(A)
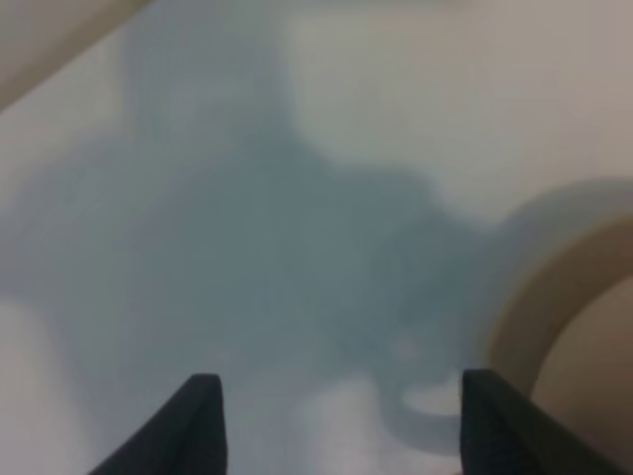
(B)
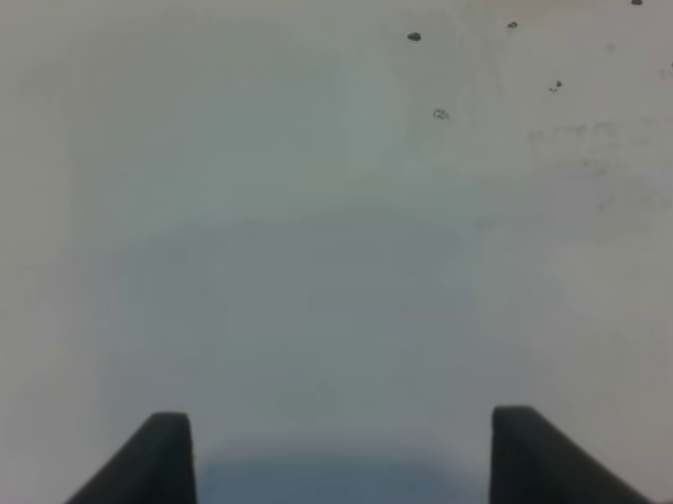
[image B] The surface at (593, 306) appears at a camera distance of 14.6 inches.
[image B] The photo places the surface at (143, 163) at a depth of 16.4 inches.
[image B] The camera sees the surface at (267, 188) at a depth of 16.0 inches.
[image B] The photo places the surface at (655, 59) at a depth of 17.9 inches.
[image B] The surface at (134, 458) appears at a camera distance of 4.0 inches.
